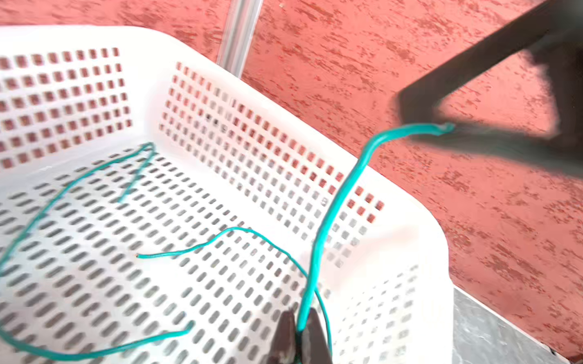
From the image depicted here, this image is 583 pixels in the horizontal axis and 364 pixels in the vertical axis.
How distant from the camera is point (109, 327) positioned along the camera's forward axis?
194mm

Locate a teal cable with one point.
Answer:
(332, 213)

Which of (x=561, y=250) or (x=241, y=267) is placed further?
(x=561, y=250)

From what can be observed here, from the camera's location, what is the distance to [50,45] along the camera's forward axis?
0.223 meters

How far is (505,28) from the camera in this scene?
0.304 ft

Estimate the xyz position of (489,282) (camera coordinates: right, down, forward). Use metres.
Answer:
(0.330, 0.156, 0.458)

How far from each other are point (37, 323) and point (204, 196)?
0.535 feet

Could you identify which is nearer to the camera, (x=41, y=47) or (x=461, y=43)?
(x=41, y=47)

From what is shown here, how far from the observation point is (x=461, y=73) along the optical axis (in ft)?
0.308

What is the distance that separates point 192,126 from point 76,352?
8.25 inches

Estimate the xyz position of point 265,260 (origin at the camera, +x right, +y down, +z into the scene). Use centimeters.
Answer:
(-2.6, 7.5, 28.7)

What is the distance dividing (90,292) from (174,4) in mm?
305

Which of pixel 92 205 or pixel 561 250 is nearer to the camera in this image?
pixel 92 205

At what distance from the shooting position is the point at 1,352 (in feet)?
0.542

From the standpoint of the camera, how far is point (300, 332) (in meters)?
0.086

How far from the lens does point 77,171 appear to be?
272mm

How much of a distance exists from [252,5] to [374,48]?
0.204 meters

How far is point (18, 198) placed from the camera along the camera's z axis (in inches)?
9.15
